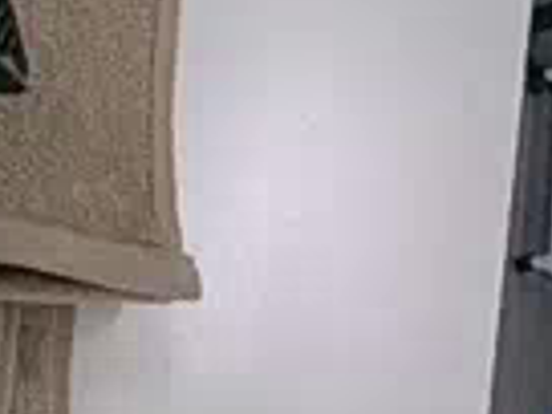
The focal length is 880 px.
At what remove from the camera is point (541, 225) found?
1.99 m

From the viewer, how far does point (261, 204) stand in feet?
1.08

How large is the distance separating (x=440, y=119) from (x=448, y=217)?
0.05 m

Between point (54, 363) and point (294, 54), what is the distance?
0.554 ft

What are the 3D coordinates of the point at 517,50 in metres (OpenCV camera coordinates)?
(0.135, -0.087, 0.488)

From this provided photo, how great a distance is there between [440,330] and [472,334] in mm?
25

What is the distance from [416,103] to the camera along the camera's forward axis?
0.41m

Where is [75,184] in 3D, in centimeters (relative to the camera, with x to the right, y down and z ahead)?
(-5.8, -0.6, 26.7)

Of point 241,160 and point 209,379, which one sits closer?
point 209,379

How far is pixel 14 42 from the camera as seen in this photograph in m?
0.19

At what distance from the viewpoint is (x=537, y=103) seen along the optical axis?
2.13 meters

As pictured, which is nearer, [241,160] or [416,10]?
[241,160]

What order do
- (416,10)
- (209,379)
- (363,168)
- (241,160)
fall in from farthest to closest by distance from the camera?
1. (416,10)
2. (363,168)
3. (241,160)
4. (209,379)

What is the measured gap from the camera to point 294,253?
0.33 m

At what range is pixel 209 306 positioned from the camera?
299mm

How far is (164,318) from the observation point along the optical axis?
28.6 cm

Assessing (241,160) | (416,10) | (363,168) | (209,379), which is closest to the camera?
(209,379)

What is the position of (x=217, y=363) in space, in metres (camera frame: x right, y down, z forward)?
(-0.019, 0.052, 0.294)

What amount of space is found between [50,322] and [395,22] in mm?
235

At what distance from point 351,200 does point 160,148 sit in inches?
3.98

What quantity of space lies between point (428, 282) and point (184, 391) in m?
0.14

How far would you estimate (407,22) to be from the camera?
422mm

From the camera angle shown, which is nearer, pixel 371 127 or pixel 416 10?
pixel 371 127
